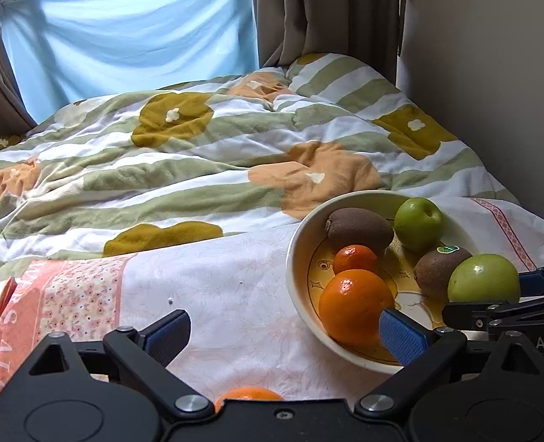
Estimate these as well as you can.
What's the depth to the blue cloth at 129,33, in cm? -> 110.4cm.
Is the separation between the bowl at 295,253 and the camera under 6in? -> No.
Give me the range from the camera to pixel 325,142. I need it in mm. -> 762mm.
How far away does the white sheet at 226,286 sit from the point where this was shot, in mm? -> 295mm.
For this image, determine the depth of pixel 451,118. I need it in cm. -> 98.9cm.
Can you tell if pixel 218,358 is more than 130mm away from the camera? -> Yes.
